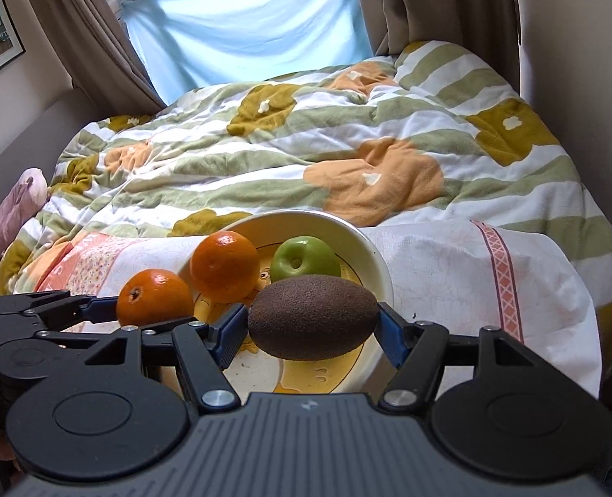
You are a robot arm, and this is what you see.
### Work out how far the spot at (240, 104) is from the spot at (171, 52). (Unit: m)
0.775

### Give me the range from the camera to the spot at (171, 52). (Unit: m)
1.264

### depth of the spot at (408, 345)
(Unit: m)
0.093

